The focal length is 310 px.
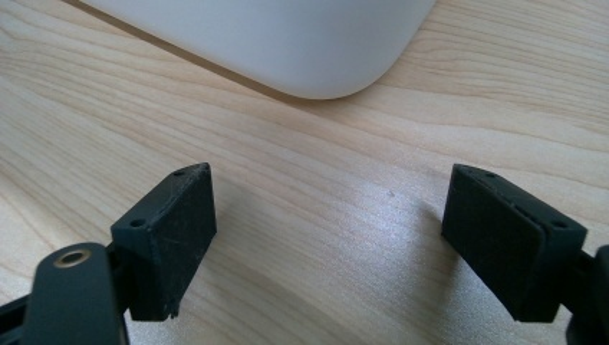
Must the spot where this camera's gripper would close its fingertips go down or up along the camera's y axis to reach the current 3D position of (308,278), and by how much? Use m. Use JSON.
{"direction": "down", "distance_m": 0.024}

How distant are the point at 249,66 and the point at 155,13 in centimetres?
4.2

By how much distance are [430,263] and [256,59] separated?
0.288 feet

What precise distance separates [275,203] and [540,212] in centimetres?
7.2

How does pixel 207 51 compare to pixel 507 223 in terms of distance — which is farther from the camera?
pixel 207 51

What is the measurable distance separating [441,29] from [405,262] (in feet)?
0.375

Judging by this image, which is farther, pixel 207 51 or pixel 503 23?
pixel 503 23

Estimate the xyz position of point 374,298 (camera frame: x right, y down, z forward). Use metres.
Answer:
(0.021, 0.037, 0.092)

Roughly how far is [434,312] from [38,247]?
0.124 m

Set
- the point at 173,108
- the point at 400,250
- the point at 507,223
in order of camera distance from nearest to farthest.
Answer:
1. the point at 507,223
2. the point at 400,250
3. the point at 173,108

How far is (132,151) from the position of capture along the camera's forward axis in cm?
11.5

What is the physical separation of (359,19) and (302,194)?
0.058 meters

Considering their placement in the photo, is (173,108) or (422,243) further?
(173,108)

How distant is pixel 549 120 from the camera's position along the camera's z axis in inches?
4.89

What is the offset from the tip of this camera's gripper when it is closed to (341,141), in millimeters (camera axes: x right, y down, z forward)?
(5, -20, 5)

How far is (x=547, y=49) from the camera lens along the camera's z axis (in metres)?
0.143

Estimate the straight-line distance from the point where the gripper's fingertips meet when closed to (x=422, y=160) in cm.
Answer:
3.8

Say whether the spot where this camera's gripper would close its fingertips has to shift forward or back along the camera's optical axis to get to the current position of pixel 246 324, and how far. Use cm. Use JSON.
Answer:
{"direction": "back", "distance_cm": 2.4}

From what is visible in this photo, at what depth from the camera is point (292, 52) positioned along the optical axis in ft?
0.325

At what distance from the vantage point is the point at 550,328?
82 millimetres

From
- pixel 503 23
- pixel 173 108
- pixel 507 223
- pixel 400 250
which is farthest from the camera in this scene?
pixel 503 23

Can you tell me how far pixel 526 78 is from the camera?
0.441 ft

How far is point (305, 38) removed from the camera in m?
0.095

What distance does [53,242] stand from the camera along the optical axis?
0.325 ft

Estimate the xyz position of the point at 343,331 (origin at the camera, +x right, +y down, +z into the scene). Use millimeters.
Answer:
(12, 45, 88)

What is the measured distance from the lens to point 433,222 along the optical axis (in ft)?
0.340

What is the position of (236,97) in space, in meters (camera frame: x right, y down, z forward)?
(-0.027, -0.031, 0.127)
